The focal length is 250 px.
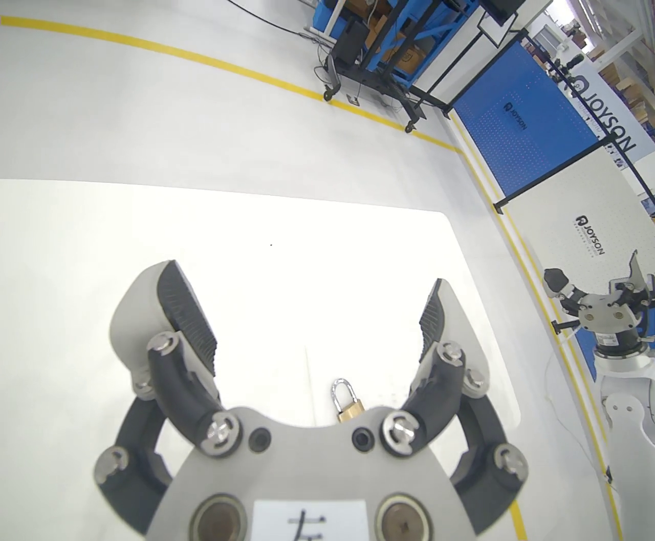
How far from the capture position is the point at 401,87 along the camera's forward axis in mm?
2398

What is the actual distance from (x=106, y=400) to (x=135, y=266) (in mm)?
153

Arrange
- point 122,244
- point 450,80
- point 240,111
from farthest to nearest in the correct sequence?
point 450,80, point 240,111, point 122,244

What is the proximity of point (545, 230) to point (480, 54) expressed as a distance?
81.26 inches

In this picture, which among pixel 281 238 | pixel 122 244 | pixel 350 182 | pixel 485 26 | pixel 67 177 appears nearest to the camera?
pixel 122 244

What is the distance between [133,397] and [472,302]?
2.375 feet

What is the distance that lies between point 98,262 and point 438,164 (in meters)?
2.871

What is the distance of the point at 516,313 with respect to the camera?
7.220ft

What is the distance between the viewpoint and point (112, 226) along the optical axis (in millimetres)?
299

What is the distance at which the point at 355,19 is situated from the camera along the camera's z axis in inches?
68.47

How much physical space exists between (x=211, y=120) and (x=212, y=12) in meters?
1.156

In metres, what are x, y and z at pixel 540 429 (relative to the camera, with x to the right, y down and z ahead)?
(1.787, 1.274, 1.810)

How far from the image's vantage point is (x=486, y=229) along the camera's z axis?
8.186 ft

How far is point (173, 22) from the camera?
146.0 cm

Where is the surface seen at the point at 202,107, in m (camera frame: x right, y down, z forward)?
(-0.650, -0.916, 1.330)

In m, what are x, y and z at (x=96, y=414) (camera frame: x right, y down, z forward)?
(-0.229, 0.148, 0.235)

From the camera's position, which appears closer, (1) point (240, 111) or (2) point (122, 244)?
(2) point (122, 244)

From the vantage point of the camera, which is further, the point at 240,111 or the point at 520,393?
the point at 520,393

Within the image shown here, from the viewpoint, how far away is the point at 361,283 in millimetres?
470

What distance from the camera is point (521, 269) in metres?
2.601

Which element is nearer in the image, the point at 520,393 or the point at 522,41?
the point at 520,393

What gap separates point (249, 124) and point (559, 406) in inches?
135.44

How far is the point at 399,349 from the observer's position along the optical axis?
461mm
